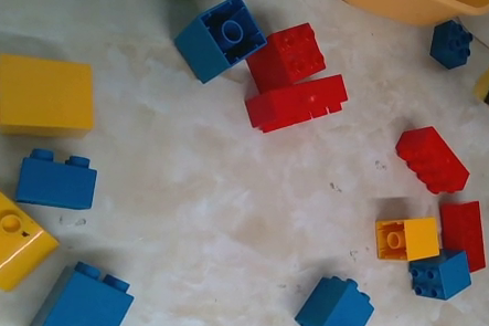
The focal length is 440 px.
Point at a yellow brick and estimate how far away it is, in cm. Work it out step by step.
Location: (41, 97)
Opposite edges: (38, 135), (42, 59)
Size in the image = √((42 − 38)² + (135 − 59)²) = 76 px
Physical size ≈ 3.6 cm
Distance = focal length × physical size / size in the image = 440 × 3.6 / 76 = 20.8 cm
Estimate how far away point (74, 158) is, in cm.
20.8
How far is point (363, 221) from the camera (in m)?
0.351
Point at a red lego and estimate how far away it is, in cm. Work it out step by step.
Location: (428, 156)
Opposite edges: (407, 131), (458, 190)
Size in the image = √((458 − 407)² + (190 − 131)²) = 78 px
Physical size ≈ 6.9 cm
Distance = focal length × physical size / size in the image = 440 × 6.9 / 78 = 38.9 cm
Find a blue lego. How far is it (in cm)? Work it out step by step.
Location: (225, 34)
Opposite edges: (185, 60), (252, 17)
Size in the image = √((252 − 185)² + (60 − 17)²) = 80 px
Physical size ≈ 4.8 cm
Distance = focal length × physical size / size in the image = 440 × 4.8 / 80 = 26.4 cm
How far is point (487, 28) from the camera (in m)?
0.424
